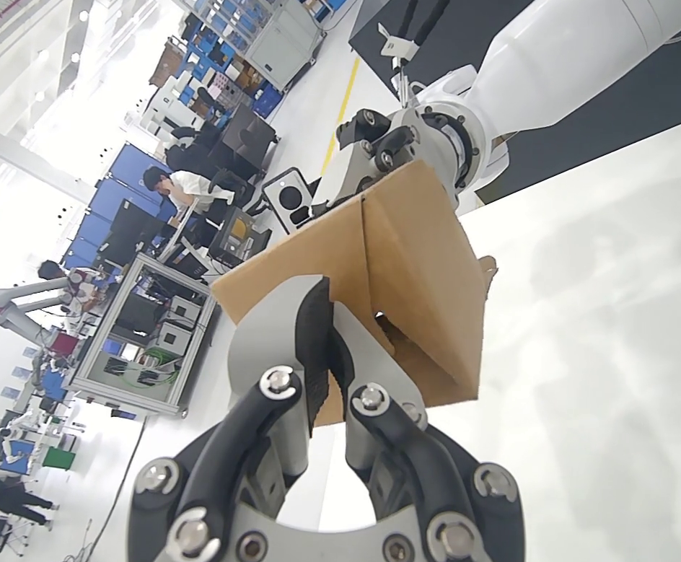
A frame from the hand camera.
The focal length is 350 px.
The distance from the camera to point (458, 428) is 0.47 meters.
A string stretched from point (63, 33) to point (157, 404) would measure 8.02 meters.
Measured point to point, point (202, 120) and point (539, 399) are 5.02 meters apart.
The estimated depth of point (157, 404) from the camera is 2.65 meters.
The picture puts point (539, 399) at a depth of 0.41 meters.
Relative to the camera, point (63, 33) is deeper than point (495, 6) by 5.59 meters.
The distance between the lens and point (297, 508) is 1.52 meters.
